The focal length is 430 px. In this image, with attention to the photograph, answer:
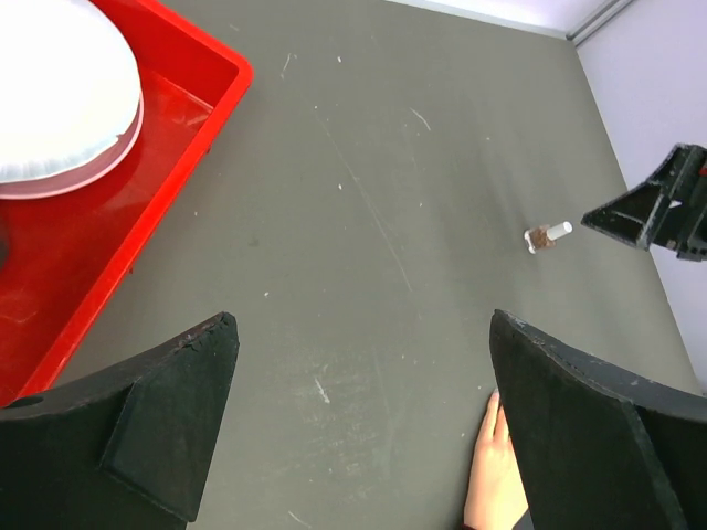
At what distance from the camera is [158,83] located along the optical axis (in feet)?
1.470

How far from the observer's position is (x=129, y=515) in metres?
0.083

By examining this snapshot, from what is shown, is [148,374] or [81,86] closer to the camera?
[148,374]

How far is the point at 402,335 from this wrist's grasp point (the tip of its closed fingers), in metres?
0.359

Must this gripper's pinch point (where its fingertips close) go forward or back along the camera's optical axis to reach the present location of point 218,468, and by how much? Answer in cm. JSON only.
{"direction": "forward", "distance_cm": 23.2}

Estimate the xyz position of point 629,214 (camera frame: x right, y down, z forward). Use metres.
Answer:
(0.269, -0.051, 0.425)

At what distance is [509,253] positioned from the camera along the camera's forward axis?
61.0cm

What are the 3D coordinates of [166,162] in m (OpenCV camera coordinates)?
(-0.194, -0.104, 0.432)

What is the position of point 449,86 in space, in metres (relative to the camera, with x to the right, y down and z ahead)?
(0.136, -0.272, 0.652)

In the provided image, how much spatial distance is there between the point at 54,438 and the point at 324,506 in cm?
40.3

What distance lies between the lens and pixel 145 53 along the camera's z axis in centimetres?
43.1

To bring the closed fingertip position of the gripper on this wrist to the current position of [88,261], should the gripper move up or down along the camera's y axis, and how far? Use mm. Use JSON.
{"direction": "up", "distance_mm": 23}

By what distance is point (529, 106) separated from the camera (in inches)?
28.65

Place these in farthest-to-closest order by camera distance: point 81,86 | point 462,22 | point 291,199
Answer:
point 462,22
point 291,199
point 81,86

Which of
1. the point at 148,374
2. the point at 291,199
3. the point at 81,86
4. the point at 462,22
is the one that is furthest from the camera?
the point at 462,22

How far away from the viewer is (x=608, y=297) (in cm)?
67.9

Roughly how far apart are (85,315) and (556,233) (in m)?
0.552

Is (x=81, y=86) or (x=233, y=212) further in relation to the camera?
(x=233, y=212)

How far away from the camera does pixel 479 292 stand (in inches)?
22.32

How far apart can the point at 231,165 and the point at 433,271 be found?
0.886 feet

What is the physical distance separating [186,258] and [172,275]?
0.068 feet

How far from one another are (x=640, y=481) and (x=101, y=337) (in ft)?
1.325

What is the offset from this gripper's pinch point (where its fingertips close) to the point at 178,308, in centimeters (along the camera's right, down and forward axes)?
(-17.0, 2.1, 25.3)

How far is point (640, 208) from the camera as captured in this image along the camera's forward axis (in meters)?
0.416

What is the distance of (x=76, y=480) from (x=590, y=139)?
89.2 centimetres

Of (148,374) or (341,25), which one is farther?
(341,25)

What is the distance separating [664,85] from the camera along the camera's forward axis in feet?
2.458
